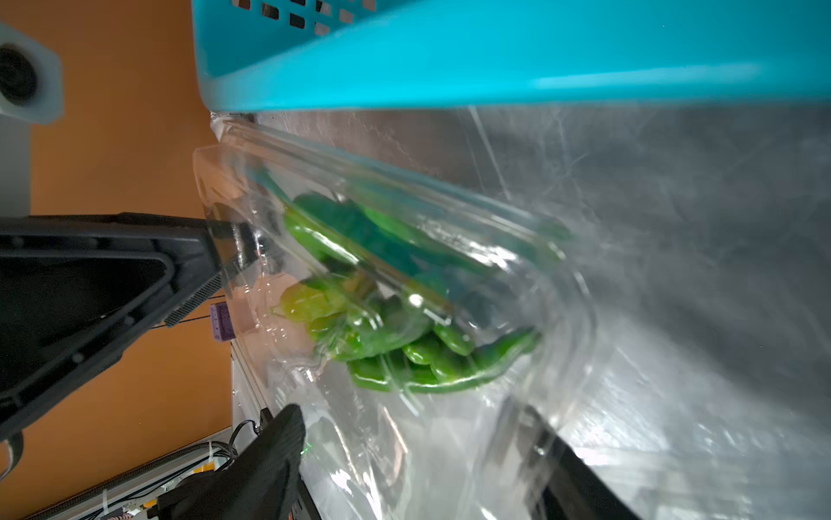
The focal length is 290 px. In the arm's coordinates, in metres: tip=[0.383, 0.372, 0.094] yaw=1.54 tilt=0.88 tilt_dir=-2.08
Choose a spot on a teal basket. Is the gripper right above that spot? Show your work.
Teal basket: at (284, 55)
Where the gripper would land: (481, 375)
Offset right in the picture ≈ -0.018 m
Offset up in the picture ≈ 0.101 m
Picture right, in the arm's axes = (cos(yaw), sin(yaw)) = (cos(1.54), sin(1.54)) = (0.031, 1.000)
Picture up, in the arm's axes = (-sin(yaw), cos(yaw)) = (-1.000, 0.031)
Move = offset right · picture right + offset up · picture up = -0.018 · (0.031, 1.000) + 0.101 · (-1.000, 0.031) = (-0.102, -0.015) m
Goal = tip + move = (0.383, 0.372) + (-0.102, -0.015) = (0.281, 0.357) m
Length of the move = √((-0.102)² + (-0.015)²) = 0.103 m
Lined up (within 0.02 m)? 0.103 ≥ 0.02, so no
